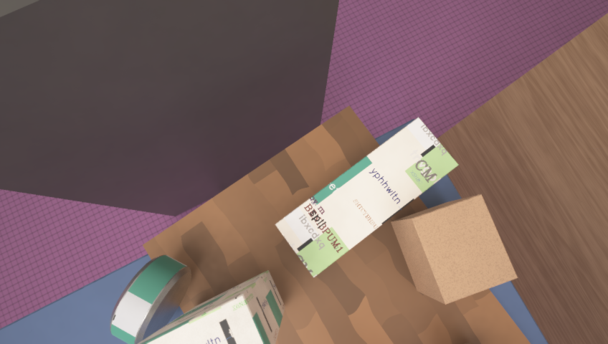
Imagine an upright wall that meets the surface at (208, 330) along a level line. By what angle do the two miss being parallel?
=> 90 deg.
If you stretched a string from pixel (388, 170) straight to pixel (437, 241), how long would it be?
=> 8.7 cm.
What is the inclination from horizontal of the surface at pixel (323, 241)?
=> 0 deg.
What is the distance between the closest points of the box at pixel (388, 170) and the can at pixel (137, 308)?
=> 9.9 cm.
